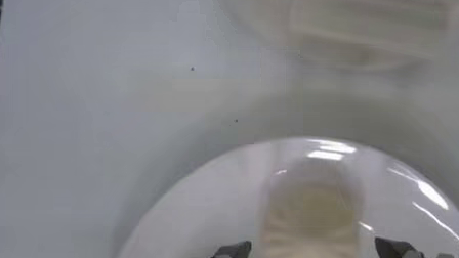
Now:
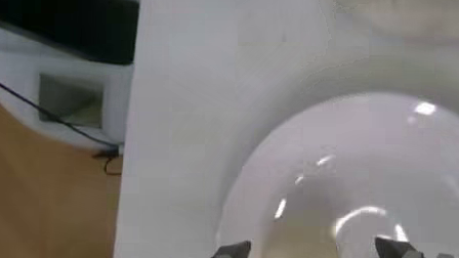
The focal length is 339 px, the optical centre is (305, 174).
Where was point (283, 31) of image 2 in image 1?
[185, 60]
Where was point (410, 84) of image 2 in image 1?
[342, 117]
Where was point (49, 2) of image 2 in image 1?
out of view
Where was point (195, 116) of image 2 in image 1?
[73, 169]
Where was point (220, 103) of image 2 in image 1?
[107, 151]
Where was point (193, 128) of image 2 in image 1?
[71, 184]
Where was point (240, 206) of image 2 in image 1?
out of view
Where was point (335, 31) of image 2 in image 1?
[249, 58]
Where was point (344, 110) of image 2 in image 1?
[260, 153]
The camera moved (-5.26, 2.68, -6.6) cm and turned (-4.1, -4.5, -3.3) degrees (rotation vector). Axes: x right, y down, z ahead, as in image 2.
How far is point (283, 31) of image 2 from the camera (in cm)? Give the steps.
Match in image 1: (185, 60)
Lens distortion: small
Without the rotation = (185, 60) rotated by (4.1, 4.5, 3.3) degrees = (219, 29)
Shift in x = 219 − 283 = -64 px
Pixels from centre = 219 − 305 = -86 px
Depth = (focal length × move right − pixels from centre × move ahead) / shift = (339 × (-5.26) − (-86) × (-6.6)) / (-64) = (-1783.14 − 567.6) / (-64) = -2350.74 / (-64) = 36.7 cm
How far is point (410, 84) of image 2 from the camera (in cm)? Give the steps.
Match in image 1: (342, 117)
Lens distortion: small
Without the rotation = (342, 117) rotated by (4.1, 4.5, 3.3) degrees = (374, 94)
Shift in x = 374 − 410 = -36 px
Pixels from centre = 374 − 305 = 69 px
Depth = (focal length × move right − pixels from centre × move ahead) / shift = (339 × (-5.26) − 69 × (-6.6)) / (-36) = (-1783.14 − (-455.4)) / (-36) = -1327.74 / (-36) = 36.9 cm
